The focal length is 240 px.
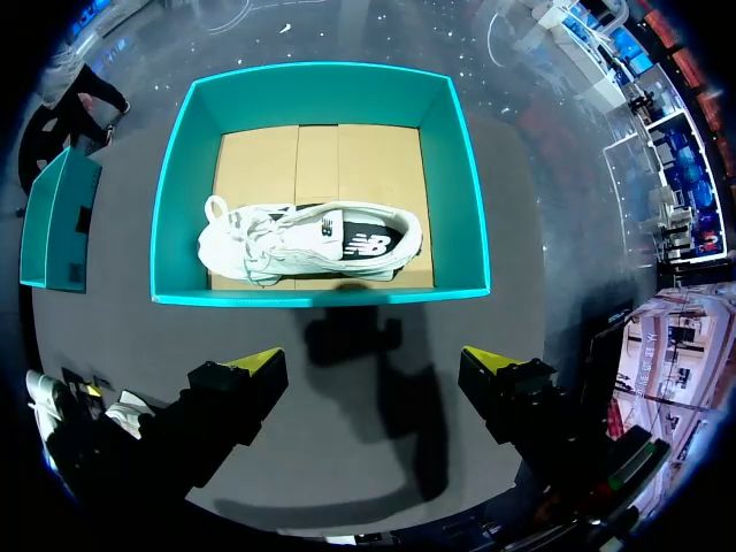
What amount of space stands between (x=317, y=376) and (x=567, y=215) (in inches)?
78.86

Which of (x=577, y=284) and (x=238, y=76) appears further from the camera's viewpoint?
(x=577, y=284)

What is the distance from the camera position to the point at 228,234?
25.2cm

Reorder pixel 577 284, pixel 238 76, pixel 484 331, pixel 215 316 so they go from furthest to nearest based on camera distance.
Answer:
pixel 577 284 → pixel 484 331 → pixel 215 316 → pixel 238 76

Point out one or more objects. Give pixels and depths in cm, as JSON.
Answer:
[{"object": "teal shoebox", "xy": [322, 298], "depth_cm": 21.0}]

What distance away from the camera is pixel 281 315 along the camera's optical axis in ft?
1.10

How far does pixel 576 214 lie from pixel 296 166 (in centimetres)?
211.9

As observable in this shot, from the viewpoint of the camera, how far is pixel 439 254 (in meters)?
0.35

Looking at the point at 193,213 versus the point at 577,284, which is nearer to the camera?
the point at 193,213

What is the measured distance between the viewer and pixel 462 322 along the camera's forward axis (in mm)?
381

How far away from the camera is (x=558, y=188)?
140.4cm

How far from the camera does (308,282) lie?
0.34 meters

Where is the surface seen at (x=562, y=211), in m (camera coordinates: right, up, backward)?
(1.460, 0.417, -1.394)

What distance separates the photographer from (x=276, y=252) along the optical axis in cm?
23.6

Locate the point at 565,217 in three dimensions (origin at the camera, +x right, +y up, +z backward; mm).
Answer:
(1480, 365, -1395)

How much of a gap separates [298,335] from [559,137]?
8.118 feet

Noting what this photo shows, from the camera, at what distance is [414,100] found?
309 mm

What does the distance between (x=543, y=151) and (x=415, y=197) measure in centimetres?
183.6
